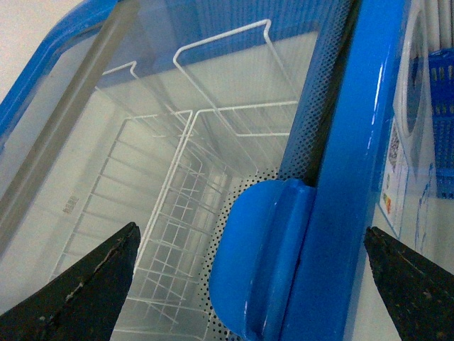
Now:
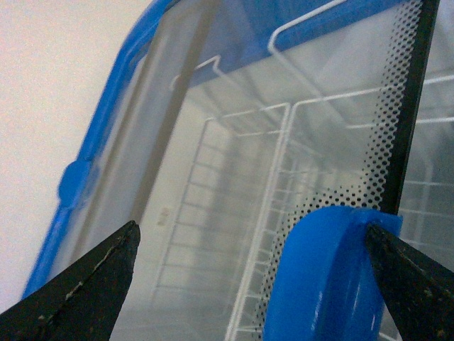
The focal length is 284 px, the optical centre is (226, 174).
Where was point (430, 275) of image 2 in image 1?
on the gripper
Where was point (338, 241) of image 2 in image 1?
moved
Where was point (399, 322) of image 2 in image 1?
on the gripper
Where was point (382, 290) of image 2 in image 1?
on the gripper
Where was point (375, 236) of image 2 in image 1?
on the gripper
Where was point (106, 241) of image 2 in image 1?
on the gripper
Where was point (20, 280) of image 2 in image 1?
out of view
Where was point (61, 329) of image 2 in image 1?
on the gripper
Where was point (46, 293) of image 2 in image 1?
on the gripper
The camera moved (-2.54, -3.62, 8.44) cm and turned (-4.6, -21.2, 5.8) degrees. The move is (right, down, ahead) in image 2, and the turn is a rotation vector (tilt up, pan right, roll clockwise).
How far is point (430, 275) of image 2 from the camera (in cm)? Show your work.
In image 1: it moves with the camera, so can't triangulate
Depth by eye ≈ 7.2 cm
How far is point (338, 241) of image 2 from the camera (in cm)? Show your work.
In image 1: it moved, so can't triangulate
Depth by eye ≈ 8.8 cm
